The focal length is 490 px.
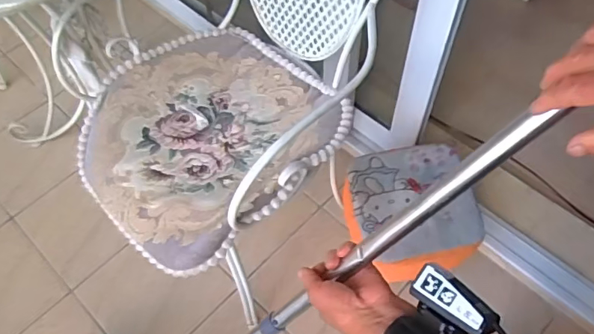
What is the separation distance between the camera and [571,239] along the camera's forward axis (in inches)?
51.09

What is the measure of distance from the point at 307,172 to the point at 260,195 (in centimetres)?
10.0

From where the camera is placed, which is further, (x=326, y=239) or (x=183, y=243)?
(x=326, y=239)

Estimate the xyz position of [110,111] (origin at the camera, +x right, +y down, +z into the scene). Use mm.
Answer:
(-356, -106, 932)

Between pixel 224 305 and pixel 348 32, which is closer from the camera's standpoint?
pixel 348 32

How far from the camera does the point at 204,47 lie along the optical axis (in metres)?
1.02

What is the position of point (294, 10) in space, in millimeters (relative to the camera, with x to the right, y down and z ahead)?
(-5, -303, 948)

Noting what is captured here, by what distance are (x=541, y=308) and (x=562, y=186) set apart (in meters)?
0.33

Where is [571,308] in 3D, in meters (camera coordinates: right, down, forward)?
(0.671, 0.344, 1.192)

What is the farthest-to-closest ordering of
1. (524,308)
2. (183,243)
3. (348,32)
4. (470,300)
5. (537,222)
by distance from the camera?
(537,222)
(524,308)
(348,32)
(183,243)
(470,300)

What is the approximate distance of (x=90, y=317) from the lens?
1236mm

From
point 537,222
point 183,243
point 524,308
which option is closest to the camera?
point 183,243

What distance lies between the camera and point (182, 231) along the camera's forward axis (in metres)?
0.80

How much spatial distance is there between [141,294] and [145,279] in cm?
3.9

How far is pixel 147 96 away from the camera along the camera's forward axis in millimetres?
959

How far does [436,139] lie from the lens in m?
1.44

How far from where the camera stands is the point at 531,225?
4.394 ft

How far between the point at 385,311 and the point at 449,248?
644 mm

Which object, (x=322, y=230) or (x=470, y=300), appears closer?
(x=470, y=300)

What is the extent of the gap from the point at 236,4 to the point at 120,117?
0.34m

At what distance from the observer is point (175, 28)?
185.3cm

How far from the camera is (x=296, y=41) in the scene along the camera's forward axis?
39.08 inches

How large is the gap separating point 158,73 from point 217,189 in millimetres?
305
